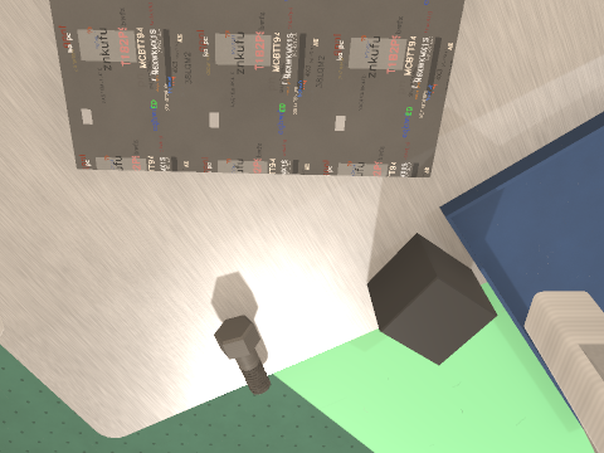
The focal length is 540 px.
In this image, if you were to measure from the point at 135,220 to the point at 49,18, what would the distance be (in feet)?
0.399

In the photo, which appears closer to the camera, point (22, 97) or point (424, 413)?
point (22, 97)

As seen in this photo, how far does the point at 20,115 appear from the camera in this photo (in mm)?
292

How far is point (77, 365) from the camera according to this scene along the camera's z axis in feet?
1.267

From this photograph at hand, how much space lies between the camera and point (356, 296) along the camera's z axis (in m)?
0.368

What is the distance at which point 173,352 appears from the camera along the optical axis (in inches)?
15.15

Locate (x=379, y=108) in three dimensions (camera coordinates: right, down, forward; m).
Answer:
(0.041, -0.063, 0.293)

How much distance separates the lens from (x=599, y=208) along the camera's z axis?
13.40 inches

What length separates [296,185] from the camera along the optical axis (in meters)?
0.324

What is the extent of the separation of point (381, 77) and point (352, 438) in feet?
4.152

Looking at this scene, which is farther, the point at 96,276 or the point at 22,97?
the point at 96,276

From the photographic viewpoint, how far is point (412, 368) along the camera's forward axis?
15.97 inches

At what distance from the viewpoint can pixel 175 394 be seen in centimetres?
40.6

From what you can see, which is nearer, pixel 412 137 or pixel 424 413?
pixel 412 137

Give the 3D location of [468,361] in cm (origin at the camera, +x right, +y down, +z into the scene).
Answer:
(12.2, 9.9, 40.5)

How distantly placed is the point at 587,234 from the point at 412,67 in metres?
0.163

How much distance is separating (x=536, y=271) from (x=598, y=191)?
0.062m
